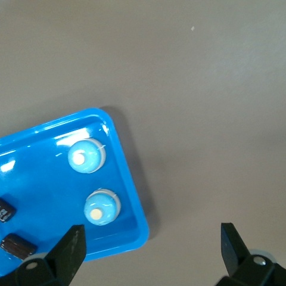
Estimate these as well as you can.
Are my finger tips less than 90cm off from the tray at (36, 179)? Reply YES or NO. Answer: YES
